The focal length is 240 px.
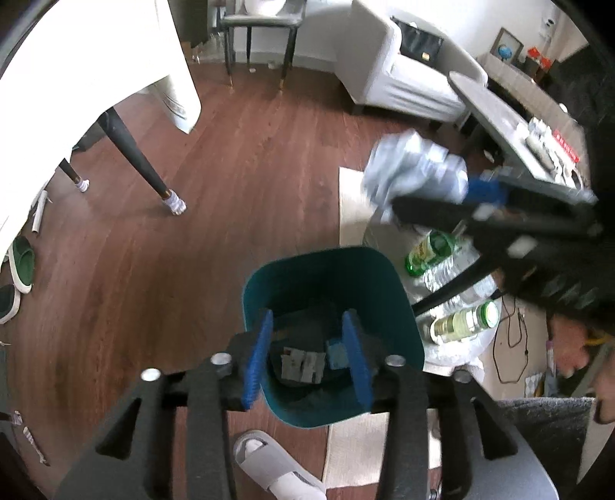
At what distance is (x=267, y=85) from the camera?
3.525 feet

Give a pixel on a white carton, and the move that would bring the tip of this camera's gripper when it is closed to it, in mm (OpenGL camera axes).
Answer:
(304, 367), offset (-3, -217, -357)

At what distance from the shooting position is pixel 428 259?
43.7 cm

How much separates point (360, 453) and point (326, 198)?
74.7 cm

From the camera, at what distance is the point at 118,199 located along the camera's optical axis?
62.6 cm

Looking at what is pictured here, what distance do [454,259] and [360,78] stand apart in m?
0.90

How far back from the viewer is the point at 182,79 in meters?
0.30

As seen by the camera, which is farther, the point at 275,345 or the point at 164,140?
the point at 164,140

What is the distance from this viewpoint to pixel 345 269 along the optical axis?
1.314ft

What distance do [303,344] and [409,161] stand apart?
487 mm

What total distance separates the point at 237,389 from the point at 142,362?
576 millimetres

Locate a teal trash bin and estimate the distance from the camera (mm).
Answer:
(400, 308), 326 mm

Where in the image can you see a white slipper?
[269,465]

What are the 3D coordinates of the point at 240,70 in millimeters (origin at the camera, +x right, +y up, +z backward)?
(-428, 1202, -1154)

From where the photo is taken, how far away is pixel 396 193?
103 millimetres

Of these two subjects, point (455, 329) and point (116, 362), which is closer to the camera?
point (455, 329)

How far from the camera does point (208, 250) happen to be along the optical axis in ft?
1.98

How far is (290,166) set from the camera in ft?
2.57

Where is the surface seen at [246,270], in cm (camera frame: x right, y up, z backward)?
(-15.3, -3.9, -59.7)

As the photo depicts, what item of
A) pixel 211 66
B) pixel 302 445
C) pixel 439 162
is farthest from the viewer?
pixel 211 66

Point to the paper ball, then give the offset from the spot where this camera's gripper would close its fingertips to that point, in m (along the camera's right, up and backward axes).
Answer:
(415,165), offset (0.051, 0.075, 0.036)
